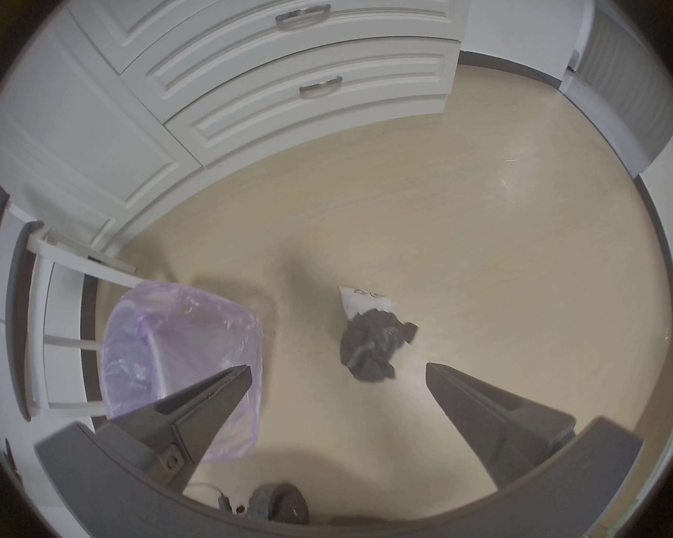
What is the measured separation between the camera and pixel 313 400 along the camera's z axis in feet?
1.053

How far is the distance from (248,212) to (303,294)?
0.285 metres

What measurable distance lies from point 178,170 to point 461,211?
0.788 metres

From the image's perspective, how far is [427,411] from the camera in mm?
281

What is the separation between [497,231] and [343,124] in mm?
514

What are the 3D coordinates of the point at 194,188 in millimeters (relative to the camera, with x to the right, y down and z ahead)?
(-487, -280, 528)

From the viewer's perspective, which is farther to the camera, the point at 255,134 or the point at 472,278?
the point at 255,134

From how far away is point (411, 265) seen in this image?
1.202 ft

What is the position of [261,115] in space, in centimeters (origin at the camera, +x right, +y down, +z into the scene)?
(-19.4, -40.0, 39.4)

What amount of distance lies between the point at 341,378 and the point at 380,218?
1.113ft

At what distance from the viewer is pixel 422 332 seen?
0.326 m

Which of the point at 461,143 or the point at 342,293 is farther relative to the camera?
the point at 461,143

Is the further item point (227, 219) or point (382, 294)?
point (227, 219)

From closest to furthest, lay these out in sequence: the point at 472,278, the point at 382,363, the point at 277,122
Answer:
the point at 382,363
the point at 472,278
the point at 277,122

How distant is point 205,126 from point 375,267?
55.5 cm

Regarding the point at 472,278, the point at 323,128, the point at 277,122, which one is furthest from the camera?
the point at 323,128

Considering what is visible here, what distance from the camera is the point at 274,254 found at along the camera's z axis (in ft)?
1.395

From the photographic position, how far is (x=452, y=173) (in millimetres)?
414

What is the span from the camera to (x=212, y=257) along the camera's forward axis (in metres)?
0.458

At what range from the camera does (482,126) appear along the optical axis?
45.4cm

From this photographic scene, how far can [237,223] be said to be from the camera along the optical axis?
47.5 centimetres

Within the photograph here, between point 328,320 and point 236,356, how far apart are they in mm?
182

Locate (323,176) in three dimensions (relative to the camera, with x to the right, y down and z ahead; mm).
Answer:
(-33, -241, 469)
